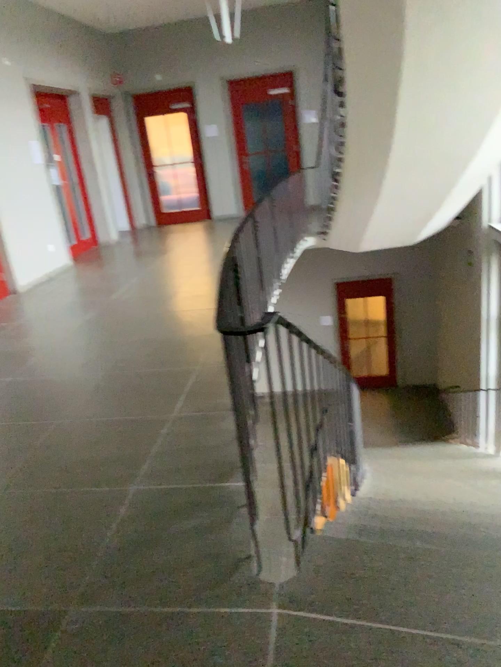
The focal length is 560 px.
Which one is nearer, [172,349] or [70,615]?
[70,615]

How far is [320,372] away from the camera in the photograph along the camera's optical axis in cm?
294

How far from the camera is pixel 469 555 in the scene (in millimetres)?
1911

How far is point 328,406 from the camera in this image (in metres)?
2.94

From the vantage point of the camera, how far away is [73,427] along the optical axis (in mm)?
3072

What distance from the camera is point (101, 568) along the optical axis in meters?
2.00

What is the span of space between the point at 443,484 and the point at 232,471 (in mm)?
1963

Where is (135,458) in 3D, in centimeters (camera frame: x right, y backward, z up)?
(-55, -269, -64)

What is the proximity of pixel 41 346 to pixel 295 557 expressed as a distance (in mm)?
3169

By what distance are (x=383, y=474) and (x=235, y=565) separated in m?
2.69

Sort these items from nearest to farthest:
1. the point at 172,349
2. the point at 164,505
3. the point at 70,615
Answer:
the point at 70,615
the point at 164,505
the point at 172,349

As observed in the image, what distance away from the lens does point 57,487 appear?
2529mm

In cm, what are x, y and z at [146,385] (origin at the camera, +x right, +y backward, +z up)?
(-65, -348, -37)

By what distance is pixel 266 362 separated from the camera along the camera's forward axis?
7.50 ft

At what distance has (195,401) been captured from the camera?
3.18 metres

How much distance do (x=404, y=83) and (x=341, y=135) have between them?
0.77 metres

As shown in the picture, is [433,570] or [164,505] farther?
[164,505]

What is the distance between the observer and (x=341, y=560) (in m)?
1.89

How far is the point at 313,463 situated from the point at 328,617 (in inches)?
38.6

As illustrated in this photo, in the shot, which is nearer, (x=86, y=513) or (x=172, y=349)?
(x=86, y=513)

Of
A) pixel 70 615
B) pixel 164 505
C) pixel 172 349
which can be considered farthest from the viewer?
pixel 172 349

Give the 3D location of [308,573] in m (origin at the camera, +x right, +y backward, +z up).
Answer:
(0.20, -1.85, -0.83)

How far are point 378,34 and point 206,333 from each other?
234 centimetres
